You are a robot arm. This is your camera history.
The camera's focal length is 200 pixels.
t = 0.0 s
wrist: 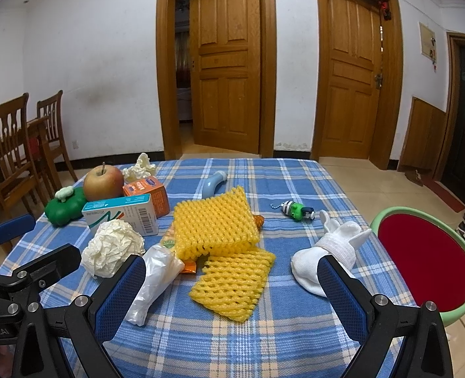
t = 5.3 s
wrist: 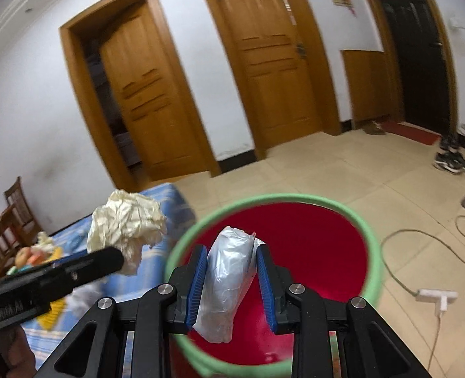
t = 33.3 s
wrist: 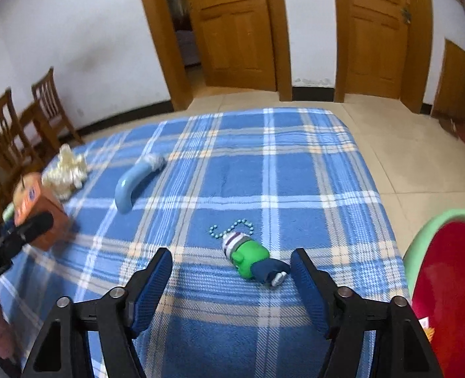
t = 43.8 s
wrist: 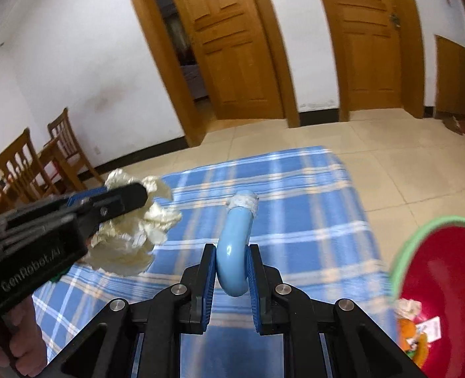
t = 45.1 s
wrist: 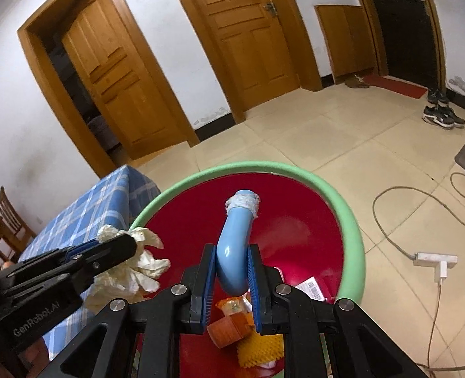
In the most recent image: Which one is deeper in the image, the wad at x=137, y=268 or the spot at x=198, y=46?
The spot at x=198, y=46 is the farther one.
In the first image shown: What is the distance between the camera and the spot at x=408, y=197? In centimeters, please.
About 129.9 cm.
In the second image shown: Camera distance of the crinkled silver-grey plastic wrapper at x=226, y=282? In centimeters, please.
About 10.3 cm from the camera.
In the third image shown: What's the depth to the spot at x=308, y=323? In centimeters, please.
Its depth is about 9.2 cm.
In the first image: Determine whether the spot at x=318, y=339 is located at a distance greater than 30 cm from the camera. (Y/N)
N
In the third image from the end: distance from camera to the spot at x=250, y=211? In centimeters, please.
Maybe 15.3 cm.
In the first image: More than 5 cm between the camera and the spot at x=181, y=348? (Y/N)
Y
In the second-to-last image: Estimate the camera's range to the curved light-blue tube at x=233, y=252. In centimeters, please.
Somewhere near 10.8 cm.
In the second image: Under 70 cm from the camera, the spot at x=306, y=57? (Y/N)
N
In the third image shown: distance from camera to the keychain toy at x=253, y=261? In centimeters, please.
Roughly 10.8 cm.
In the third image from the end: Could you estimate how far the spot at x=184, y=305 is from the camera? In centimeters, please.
The spot at x=184, y=305 sits about 11.0 cm away.
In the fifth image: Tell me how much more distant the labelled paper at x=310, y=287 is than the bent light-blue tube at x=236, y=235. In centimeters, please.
Around 17.5 cm, I think.
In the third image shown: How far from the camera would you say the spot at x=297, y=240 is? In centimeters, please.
The spot at x=297, y=240 sits about 13.0 cm away.
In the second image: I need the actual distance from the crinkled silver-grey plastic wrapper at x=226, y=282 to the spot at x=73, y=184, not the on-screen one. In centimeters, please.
It's about 219.0 cm.
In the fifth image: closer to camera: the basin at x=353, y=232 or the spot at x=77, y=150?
The basin at x=353, y=232, by the look of it.
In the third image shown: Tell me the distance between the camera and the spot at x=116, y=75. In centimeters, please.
Depth: 137.9 cm.
